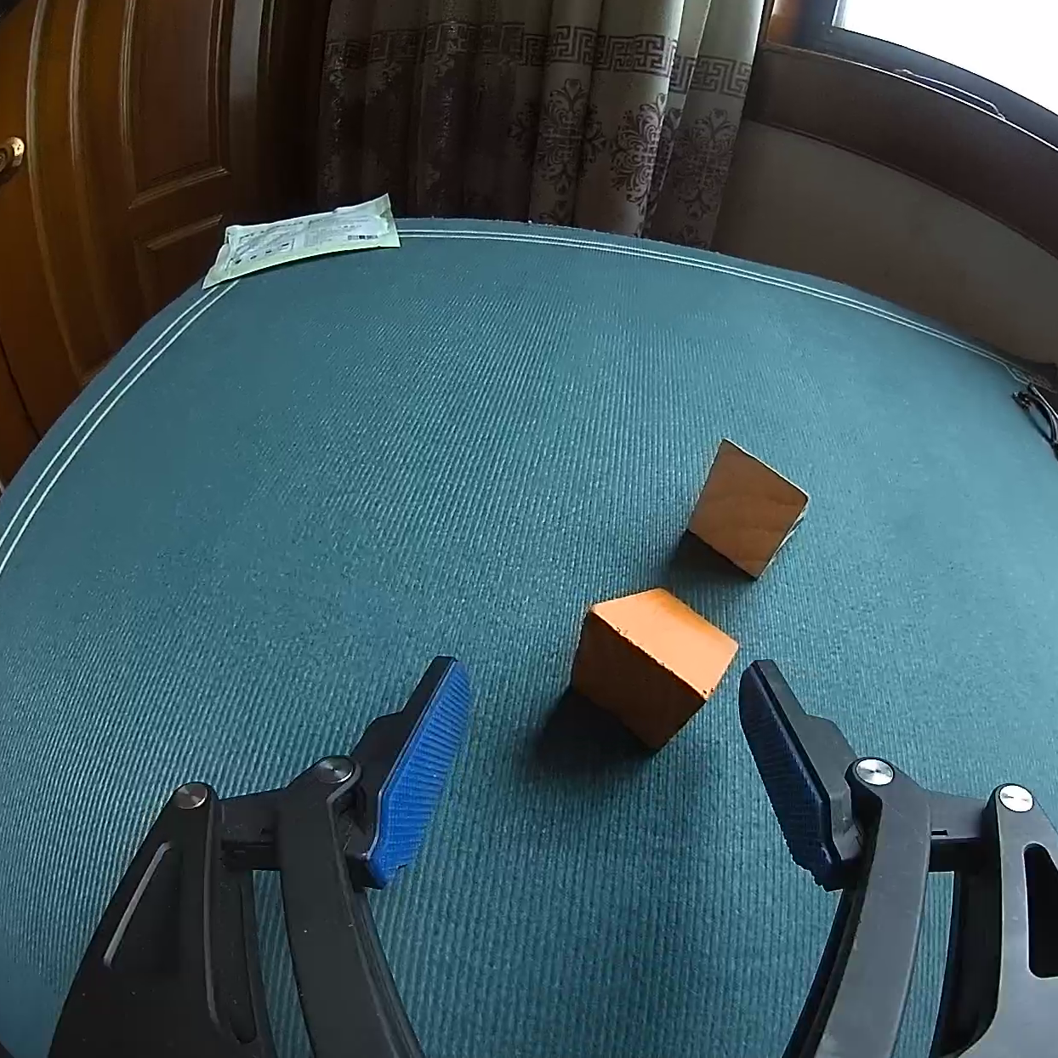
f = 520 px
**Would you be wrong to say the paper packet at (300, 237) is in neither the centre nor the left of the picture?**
Yes.

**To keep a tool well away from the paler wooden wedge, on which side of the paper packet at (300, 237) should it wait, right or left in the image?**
Left.

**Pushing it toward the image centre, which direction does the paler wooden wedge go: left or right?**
Left.

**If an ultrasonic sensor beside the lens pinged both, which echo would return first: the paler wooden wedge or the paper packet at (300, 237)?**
The paler wooden wedge.

